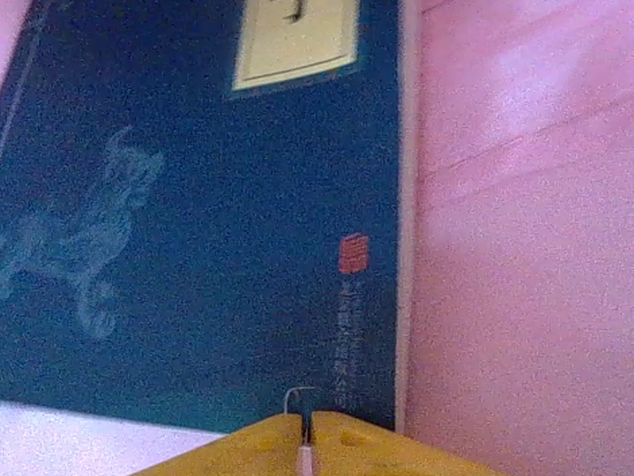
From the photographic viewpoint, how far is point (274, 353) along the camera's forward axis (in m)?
0.11

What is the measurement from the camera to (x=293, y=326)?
0.12 metres

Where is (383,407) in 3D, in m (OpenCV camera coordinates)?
(0.013, 0.032, 0.102)

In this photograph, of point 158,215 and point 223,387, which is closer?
point 223,387

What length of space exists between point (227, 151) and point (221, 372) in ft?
0.19

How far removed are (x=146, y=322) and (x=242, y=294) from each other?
28mm

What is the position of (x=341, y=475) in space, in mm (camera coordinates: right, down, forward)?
(3, 31, 68)

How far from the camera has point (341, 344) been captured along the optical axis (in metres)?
0.11

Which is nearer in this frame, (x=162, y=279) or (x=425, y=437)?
(x=425, y=437)

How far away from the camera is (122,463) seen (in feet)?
0.41

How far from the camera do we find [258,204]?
0.13 m

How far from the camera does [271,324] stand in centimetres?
11.7

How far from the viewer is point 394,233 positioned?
11.4 cm

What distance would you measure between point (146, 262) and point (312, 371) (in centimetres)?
5.7

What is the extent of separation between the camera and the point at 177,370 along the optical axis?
0.405 feet

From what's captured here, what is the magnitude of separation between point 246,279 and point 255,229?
0.041ft
